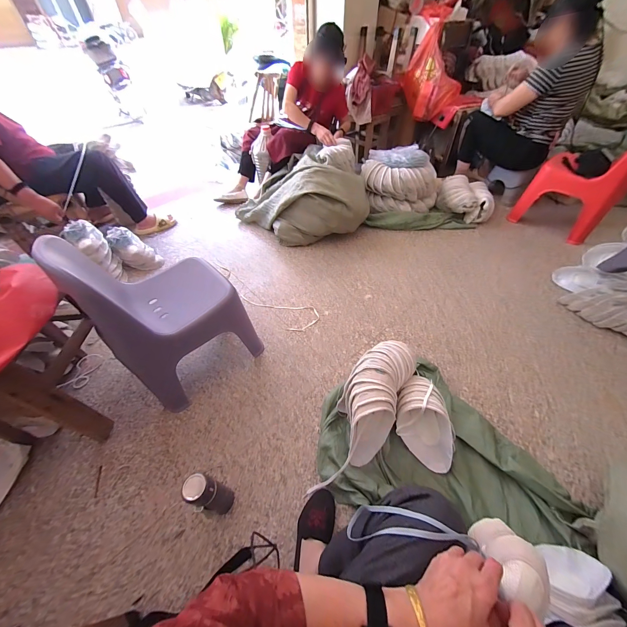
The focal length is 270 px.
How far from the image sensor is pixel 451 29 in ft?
6.180

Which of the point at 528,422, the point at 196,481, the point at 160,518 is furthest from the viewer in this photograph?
the point at 528,422

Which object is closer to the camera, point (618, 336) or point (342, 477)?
point (342, 477)

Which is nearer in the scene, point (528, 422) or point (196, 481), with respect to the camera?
point (196, 481)

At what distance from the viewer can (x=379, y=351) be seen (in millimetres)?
915

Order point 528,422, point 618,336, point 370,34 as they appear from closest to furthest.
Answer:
point 528,422 → point 618,336 → point 370,34

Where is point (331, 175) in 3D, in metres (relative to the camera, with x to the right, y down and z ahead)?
(0.099, -0.750, 1.459)

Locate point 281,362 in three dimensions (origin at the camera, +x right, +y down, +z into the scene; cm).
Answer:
(-13.2, 20.0, 109.1)

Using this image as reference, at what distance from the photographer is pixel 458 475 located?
80.9 cm

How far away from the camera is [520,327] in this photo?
1228 millimetres

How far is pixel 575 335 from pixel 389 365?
0.994m

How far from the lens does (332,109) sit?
1.828m

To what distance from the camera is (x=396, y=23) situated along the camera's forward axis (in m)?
1.983

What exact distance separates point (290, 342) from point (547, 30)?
6.946ft

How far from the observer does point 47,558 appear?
0.685 meters

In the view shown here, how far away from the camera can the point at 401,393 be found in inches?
35.58

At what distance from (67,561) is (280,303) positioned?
103.7cm

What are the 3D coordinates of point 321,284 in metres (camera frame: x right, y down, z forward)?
(0.044, -0.148, 1.383)

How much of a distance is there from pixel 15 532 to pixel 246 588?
0.895 m

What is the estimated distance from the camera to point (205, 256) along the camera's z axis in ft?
5.044

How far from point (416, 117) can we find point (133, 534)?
2.796m

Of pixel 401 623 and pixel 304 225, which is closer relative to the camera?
pixel 401 623

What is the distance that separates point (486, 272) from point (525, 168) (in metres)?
0.942
